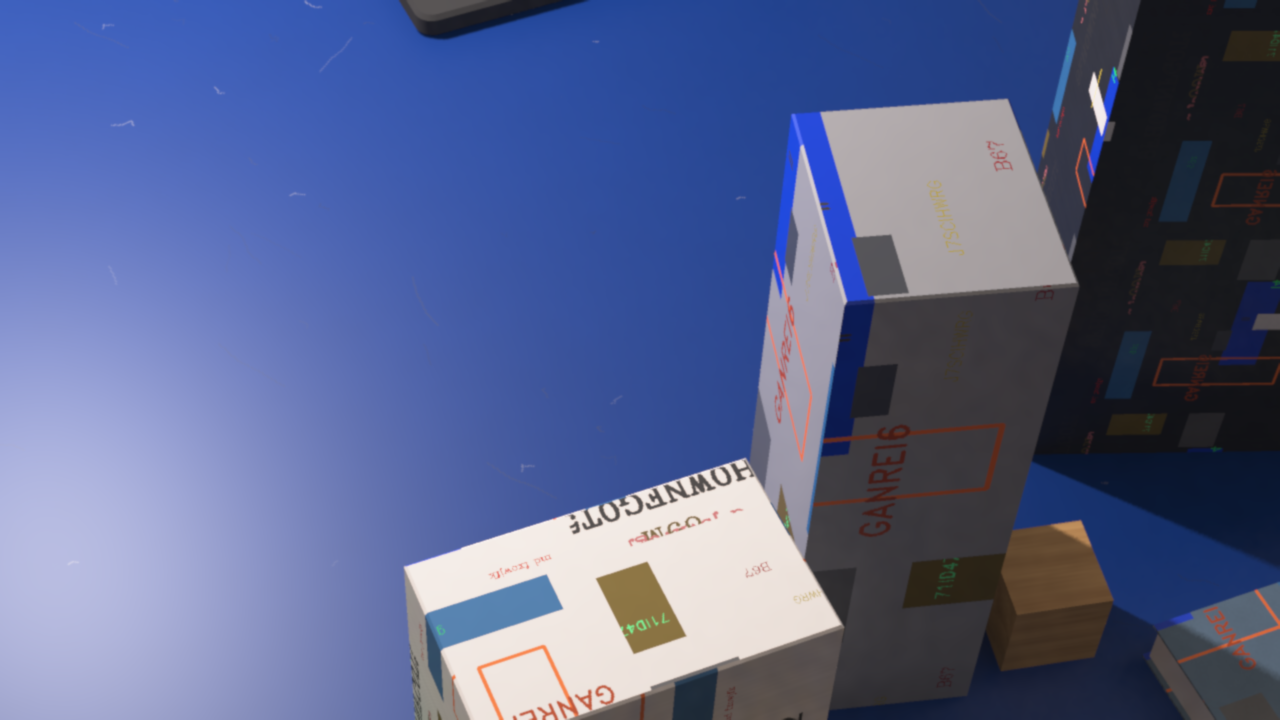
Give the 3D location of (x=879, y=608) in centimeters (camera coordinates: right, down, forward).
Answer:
(7.9, 8.2, 72.0)

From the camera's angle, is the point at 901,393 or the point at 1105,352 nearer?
the point at 901,393

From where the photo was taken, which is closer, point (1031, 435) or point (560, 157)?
point (1031, 435)

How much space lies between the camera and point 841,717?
762mm

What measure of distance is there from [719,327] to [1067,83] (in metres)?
0.186

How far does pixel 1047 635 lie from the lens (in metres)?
0.765

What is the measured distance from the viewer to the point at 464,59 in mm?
983

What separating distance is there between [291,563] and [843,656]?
20.6 cm

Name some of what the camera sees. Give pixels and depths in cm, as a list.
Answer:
- box (908,377): 63.1 cm

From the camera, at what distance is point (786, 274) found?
68.2 centimetres

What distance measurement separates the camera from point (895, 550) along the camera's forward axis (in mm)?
696

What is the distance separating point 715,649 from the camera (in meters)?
0.586

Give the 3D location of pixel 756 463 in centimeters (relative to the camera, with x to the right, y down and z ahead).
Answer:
(4.1, 3.6, 76.5)

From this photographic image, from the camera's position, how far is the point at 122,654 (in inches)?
30.25

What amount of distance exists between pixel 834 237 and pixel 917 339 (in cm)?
3.7

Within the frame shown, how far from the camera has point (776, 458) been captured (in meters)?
0.726

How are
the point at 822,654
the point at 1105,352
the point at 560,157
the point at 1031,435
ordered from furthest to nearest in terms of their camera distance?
the point at 560,157
the point at 1105,352
the point at 1031,435
the point at 822,654

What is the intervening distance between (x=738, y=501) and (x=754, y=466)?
0.151 m
